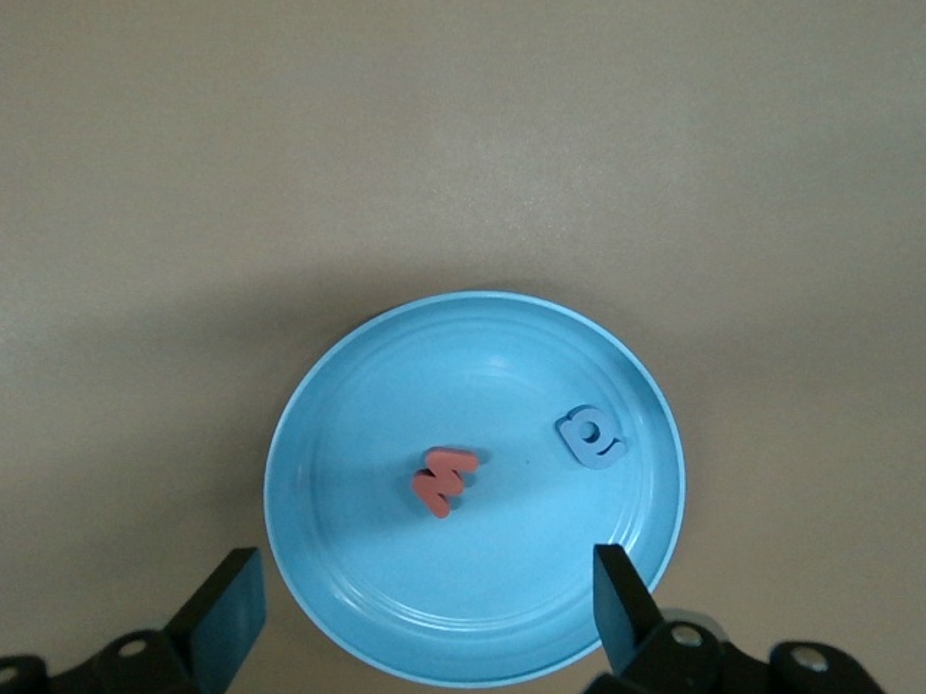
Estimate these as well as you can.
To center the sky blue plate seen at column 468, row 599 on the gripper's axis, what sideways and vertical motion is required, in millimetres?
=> 13 mm right, 84 mm down.
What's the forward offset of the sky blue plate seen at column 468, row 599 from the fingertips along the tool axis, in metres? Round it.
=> ~0.12 m.
